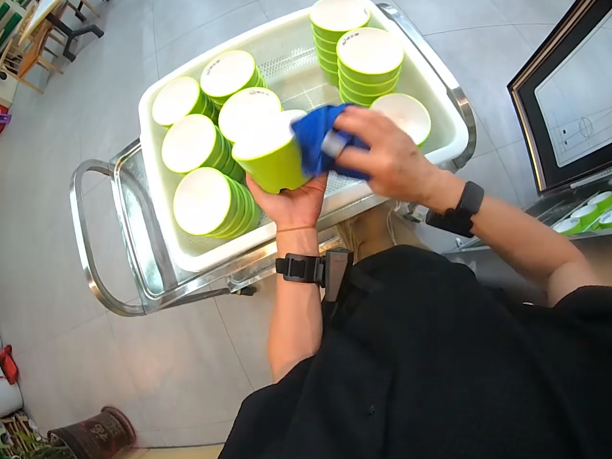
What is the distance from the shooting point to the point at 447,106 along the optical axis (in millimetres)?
424

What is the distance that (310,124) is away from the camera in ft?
1.029

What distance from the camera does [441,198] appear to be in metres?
0.311

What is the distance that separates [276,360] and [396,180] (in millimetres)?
274

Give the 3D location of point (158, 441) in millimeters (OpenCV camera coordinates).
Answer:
(-876, 1205, 1214)

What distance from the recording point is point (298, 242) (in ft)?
1.255

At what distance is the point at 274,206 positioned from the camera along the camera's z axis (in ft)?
1.263

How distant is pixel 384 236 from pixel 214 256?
1.026 ft

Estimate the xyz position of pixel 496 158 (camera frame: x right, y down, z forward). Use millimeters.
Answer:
(905, -353, 1171)

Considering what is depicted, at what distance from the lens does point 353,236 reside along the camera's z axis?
60.0 centimetres

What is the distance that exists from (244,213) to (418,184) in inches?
12.05

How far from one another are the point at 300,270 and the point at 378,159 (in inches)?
6.71

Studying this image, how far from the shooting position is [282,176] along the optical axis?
0.361 meters

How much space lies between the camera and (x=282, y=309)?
37.6 cm

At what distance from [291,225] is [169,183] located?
0.250 m

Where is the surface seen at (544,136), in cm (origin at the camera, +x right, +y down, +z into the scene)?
(99.2, -40.6, 88.9)

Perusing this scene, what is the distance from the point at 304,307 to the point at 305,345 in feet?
0.166

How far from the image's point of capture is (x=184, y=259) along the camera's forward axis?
468 mm
